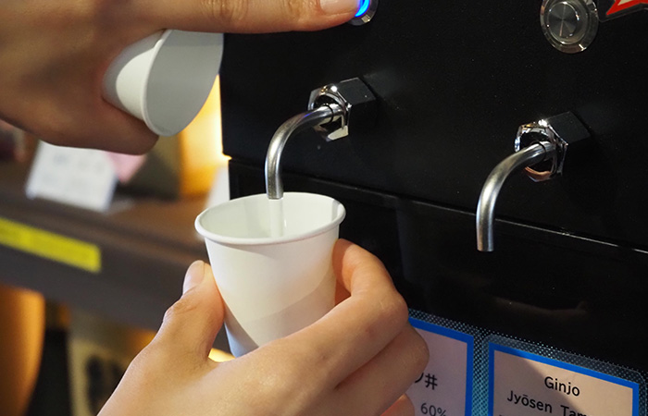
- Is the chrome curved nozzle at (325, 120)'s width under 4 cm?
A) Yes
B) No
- A
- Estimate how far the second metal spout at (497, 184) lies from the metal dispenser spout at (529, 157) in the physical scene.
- 2.1 cm.
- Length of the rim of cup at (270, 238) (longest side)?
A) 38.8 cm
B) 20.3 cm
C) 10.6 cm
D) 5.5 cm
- D
